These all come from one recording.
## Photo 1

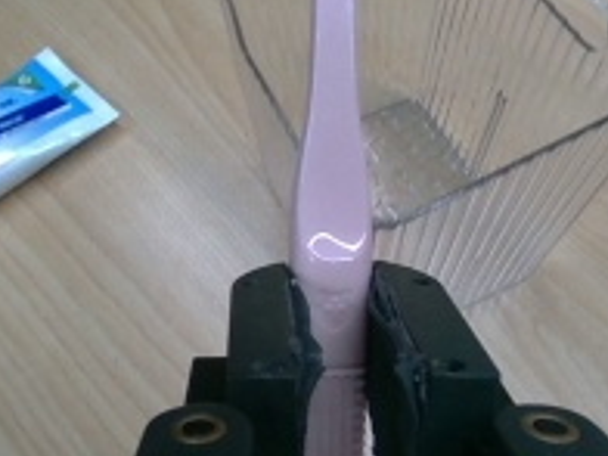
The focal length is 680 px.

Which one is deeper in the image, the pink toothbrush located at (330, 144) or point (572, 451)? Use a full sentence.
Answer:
Of point (572, 451) and the pink toothbrush located at (330, 144), the one sitting further away is the pink toothbrush located at (330, 144).
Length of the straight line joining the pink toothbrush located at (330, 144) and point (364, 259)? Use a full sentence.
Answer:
In the real scene, the pink toothbrush located at (330, 144) and point (364, 259) are separated by 2cm, point to point.
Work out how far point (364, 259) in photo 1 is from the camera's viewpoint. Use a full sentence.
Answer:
Relative to the camera, point (364, 259) in photo 1 sits at a depth of 10cm.
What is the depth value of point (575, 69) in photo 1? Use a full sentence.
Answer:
The distance from the camera to point (575, 69) in photo 1 is 21cm.
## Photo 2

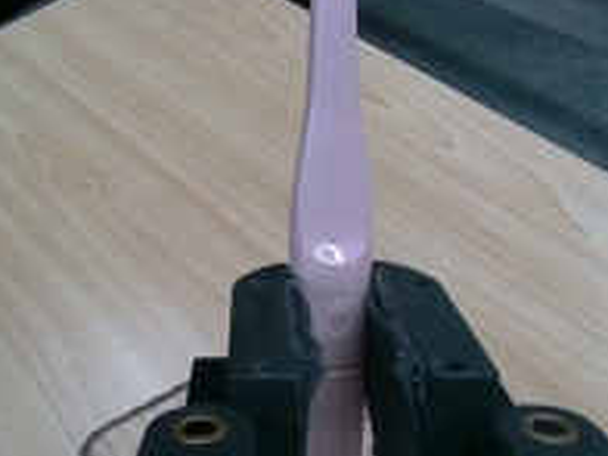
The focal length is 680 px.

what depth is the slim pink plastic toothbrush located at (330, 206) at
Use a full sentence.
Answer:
From where the picture was taken, the slim pink plastic toothbrush located at (330, 206) is about 10cm away.
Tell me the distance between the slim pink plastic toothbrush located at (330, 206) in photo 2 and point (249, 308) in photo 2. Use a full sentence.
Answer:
The distance from the slim pink plastic toothbrush located at (330, 206) in photo 2 to point (249, 308) in photo 2 is 2cm.
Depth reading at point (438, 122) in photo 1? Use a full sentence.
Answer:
The z-distance from the camera to point (438, 122) in photo 1 is 31cm.
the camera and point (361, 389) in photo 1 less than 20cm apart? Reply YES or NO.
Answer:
YES.
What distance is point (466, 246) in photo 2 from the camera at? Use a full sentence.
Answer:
Point (466, 246) in photo 2 is at a depth of 34cm.
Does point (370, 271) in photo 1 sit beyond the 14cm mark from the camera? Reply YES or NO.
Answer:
NO.
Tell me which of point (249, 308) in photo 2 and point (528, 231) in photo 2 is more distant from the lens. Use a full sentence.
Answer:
Of the pair point (249, 308) in photo 2 and point (528, 231) in photo 2, the one farther out is point (528, 231) in photo 2.
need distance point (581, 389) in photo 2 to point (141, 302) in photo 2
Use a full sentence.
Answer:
The distance separating point (581, 389) in photo 2 and point (141, 302) in photo 2 is roughly 20cm.
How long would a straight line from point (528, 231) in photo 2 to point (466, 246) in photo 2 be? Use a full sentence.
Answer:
The real-world distance between point (528, 231) in photo 2 and point (466, 246) in photo 2 is approximately 3cm.
